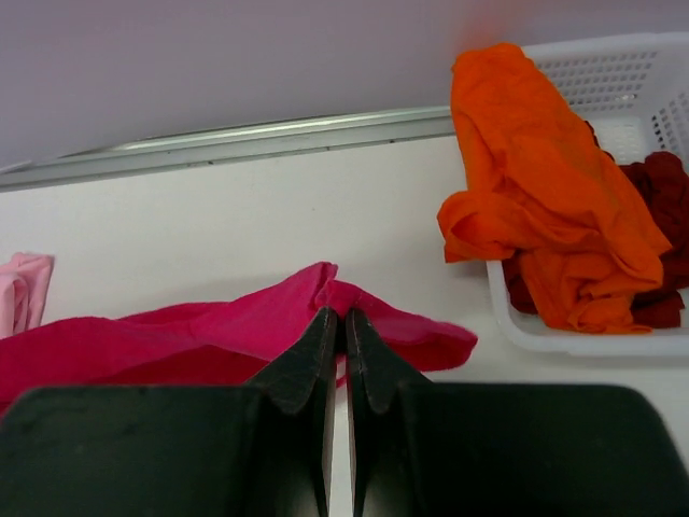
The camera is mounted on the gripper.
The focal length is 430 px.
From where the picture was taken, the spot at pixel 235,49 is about 50 centimeters away.
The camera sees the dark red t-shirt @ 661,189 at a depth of 46 centimeters.
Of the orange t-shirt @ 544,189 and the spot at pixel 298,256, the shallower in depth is the orange t-shirt @ 544,189.
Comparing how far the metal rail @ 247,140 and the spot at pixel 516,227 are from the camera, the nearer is the spot at pixel 516,227.
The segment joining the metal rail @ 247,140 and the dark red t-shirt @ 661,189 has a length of 54 centimeters.
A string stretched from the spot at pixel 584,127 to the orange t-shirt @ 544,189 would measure 12 centimeters.
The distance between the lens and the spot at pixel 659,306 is 43 centimeters.
